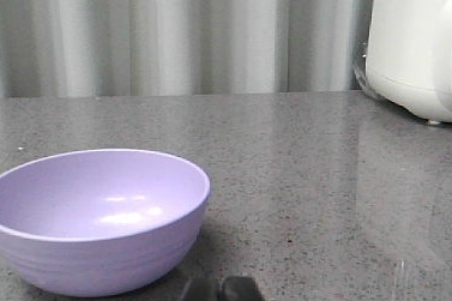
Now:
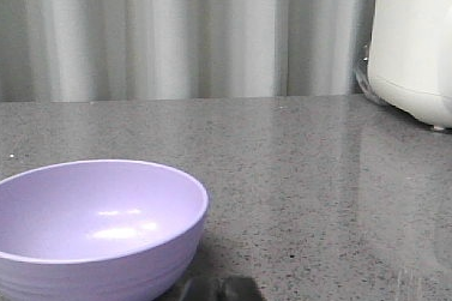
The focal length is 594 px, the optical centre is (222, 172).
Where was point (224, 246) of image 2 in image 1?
[225, 232]
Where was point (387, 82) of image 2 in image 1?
[385, 78]
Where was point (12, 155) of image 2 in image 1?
[21, 147]
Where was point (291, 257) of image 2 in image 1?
[289, 242]
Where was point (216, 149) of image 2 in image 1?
[217, 142]
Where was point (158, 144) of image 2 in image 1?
[162, 137]
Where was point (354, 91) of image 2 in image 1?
[352, 87]
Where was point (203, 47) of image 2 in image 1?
[205, 44]
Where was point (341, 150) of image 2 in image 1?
[338, 143]
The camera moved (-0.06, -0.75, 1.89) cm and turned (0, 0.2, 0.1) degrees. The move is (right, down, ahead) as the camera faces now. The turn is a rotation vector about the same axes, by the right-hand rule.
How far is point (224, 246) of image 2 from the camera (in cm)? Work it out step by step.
In image 1: (225, 232)
Lens distortion: small
With the camera's turn undone = (225, 232) rotated by (0, -0.2, -0.1) degrees = (223, 232)
Parallax in y = 232 - 246 = -14 px
Pixels from centre = 232 - 172 = 60 px
Depth = (focal length × move down - pixels from centre × move ahead) / parallax = (594 × (-0.75) - 60 × 1.89) / (-14) = (-445.5 - 113.4) / (-14) = -558.9 / (-14) = 39.9 cm
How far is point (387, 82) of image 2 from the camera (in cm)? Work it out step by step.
In image 1: (385, 78)
Lens distortion: small
With the camera's turn undone = (385, 78) rotated by (0, -0.2, -0.1) degrees = (383, 78)
Parallax in x = 383 - 387 = -4 px, too small to triangulate
Depth ≈ 67.0 cm
